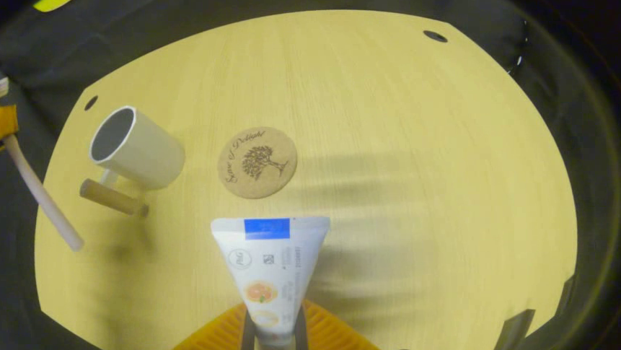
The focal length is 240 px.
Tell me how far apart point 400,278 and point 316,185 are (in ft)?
0.42

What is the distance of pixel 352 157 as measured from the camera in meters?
0.24

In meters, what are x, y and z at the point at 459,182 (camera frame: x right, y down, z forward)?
(0.163, 0.000, 0.223)

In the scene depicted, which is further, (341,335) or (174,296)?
(174,296)

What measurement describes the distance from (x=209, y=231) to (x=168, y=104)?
10.17 inches

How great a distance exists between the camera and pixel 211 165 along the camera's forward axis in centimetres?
24.9

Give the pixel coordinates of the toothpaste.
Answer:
[270, 265]

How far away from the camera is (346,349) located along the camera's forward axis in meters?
0.07

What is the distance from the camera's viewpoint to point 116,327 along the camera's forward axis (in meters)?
0.16

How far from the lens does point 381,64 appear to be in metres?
0.32

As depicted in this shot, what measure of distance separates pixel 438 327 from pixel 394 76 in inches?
13.69

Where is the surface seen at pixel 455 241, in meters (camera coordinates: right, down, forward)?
(0.149, 0.063, 0.198)

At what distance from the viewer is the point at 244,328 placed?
90 mm

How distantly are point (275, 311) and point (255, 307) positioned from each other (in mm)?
10

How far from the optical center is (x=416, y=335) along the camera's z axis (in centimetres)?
16.0

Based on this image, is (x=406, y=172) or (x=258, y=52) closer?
(x=406, y=172)

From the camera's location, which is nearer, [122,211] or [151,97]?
[122,211]

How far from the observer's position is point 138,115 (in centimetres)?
16.8
